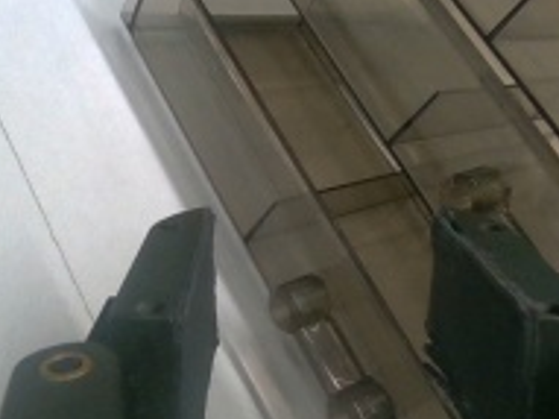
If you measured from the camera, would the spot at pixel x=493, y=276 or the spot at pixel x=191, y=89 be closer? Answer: the spot at pixel x=493, y=276
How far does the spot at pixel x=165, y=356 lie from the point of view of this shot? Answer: about 7.2cm
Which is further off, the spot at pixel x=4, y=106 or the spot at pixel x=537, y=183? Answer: the spot at pixel x=4, y=106
